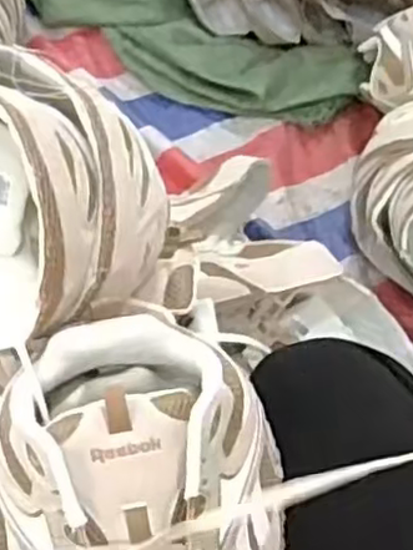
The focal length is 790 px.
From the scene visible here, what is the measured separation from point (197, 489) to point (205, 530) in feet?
0.081

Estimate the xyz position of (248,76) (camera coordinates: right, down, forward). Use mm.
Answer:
(53, -249, 1020)

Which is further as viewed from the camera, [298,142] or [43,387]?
[298,142]

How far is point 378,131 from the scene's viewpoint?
948mm

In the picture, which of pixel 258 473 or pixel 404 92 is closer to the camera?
pixel 258 473

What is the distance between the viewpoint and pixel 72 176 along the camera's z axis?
14.91 inches

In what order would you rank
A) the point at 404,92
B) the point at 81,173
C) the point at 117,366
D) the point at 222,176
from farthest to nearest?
the point at 404,92
the point at 222,176
the point at 117,366
the point at 81,173

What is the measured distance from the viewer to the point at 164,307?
491 mm

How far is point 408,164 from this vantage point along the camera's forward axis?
876 millimetres

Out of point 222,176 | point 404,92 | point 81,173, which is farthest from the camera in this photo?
point 404,92

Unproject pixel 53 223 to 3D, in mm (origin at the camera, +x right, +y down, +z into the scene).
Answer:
(-71, -23, 366)

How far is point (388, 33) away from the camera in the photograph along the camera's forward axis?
952mm

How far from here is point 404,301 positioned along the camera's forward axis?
92.7cm

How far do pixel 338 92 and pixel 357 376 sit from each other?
23.72 inches

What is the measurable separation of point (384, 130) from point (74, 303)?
2.076 ft

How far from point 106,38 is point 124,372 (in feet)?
2.385

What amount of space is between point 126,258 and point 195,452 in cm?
11.3

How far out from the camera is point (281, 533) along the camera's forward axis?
0.423m

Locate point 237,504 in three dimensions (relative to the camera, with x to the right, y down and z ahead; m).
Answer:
(0.016, 0.118, 0.398)

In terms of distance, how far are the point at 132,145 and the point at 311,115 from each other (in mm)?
630

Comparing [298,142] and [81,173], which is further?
[298,142]

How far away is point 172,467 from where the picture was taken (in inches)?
14.96

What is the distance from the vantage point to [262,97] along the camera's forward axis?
39.18 inches
